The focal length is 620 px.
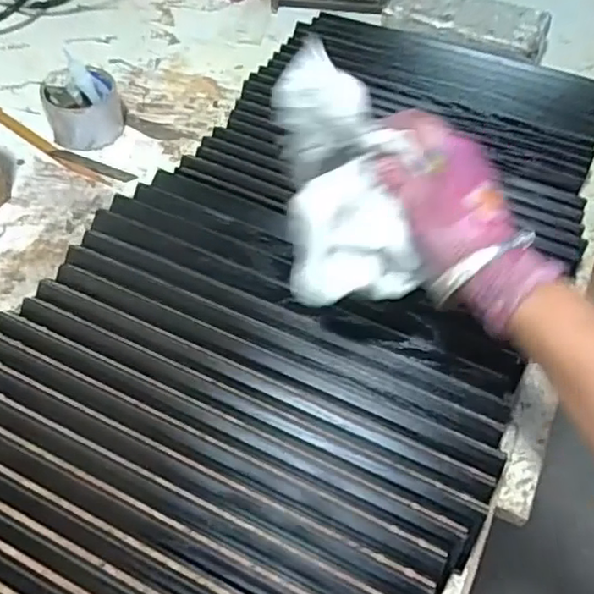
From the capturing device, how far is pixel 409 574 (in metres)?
0.40

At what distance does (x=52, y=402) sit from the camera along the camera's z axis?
0.46m

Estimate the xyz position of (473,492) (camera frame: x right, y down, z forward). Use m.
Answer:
(0.124, 0.137, 0.433)

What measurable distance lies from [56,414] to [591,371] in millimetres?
357

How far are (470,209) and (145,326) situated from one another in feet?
0.91

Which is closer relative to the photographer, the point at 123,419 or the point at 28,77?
the point at 123,419

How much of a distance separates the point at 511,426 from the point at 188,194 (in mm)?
366

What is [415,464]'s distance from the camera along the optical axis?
0.44m

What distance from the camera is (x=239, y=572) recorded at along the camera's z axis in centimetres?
38.9

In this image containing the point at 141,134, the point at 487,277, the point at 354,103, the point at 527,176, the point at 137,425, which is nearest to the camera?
the point at 487,277

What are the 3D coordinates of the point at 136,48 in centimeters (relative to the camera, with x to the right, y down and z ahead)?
(-22.2, -34.3, 85.3)

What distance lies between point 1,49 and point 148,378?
60.5 centimetres

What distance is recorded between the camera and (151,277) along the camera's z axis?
1.746 feet

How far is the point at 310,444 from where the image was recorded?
445 millimetres

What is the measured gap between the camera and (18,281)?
22.70 inches

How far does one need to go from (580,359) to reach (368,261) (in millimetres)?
146

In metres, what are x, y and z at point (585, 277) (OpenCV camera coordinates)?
(0.292, -0.020, 0.625)

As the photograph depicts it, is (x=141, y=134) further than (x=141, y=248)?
Yes

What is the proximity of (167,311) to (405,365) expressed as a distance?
7.84 inches

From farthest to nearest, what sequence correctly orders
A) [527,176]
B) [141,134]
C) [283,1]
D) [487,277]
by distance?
[283,1] > [141,134] > [527,176] > [487,277]

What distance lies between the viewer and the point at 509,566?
48.89 inches

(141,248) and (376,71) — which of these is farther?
(376,71)

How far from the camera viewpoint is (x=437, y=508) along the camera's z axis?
0.42 meters
